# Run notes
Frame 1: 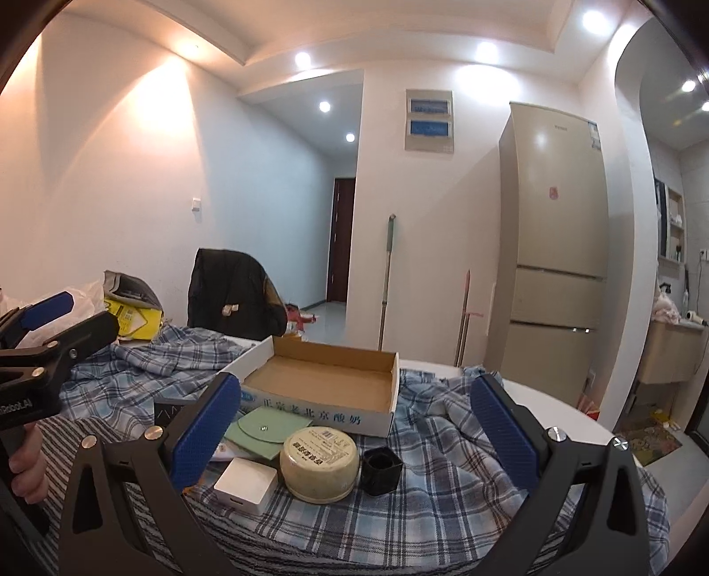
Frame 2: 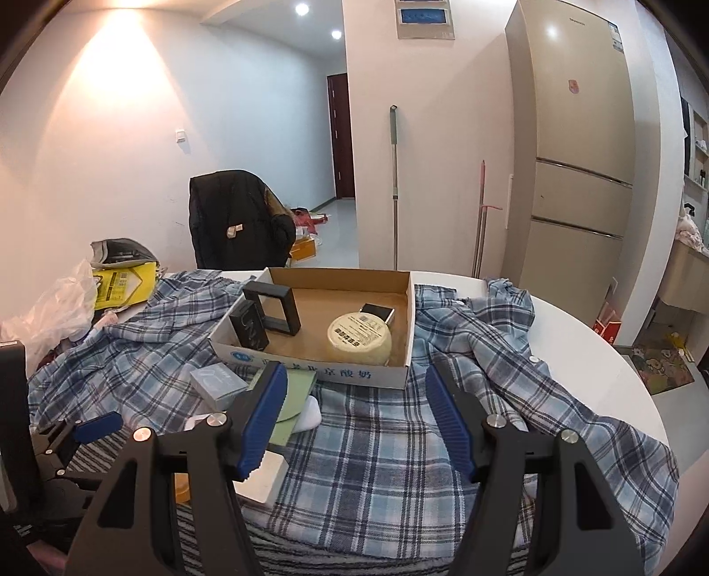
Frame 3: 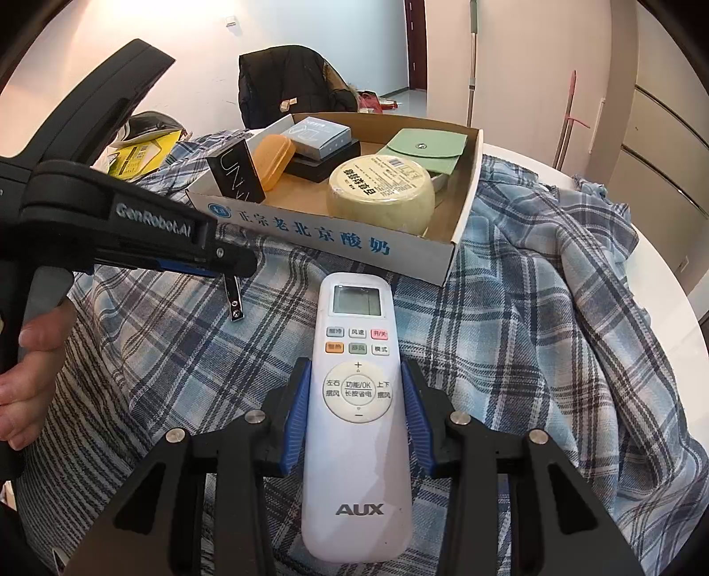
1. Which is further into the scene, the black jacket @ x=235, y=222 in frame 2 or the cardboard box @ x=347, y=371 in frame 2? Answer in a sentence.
Ranking the black jacket @ x=235, y=222 in frame 2 and the cardboard box @ x=347, y=371 in frame 2 by depth, the farther comes out as the black jacket.
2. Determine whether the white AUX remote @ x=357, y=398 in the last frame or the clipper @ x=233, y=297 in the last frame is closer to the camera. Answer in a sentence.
For the white AUX remote @ x=357, y=398 in the last frame versus the clipper @ x=233, y=297 in the last frame, closer to the camera is the white AUX remote.
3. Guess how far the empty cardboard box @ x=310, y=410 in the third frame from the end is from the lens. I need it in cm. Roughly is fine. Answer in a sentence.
The z-distance from the camera to the empty cardboard box @ x=310, y=410 in the third frame from the end is 30 centimeters.
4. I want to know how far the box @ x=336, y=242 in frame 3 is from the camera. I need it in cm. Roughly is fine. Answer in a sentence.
The camera's distance to the box @ x=336, y=242 in frame 3 comes out to 17 centimeters.
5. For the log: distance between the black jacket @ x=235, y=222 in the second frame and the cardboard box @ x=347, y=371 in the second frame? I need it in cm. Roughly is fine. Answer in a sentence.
From the black jacket @ x=235, y=222 in the second frame to the cardboard box @ x=347, y=371 in the second frame it is 139 centimeters.
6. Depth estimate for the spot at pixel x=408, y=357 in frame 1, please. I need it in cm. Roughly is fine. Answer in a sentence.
The camera is separated from the spot at pixel x=408, y=357 in frame 1 by 171 centimeters.
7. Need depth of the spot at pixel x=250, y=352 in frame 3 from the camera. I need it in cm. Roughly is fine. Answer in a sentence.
The depth at the spot at pixel x=250, y=352 in frame 3 is 15 centimeters.
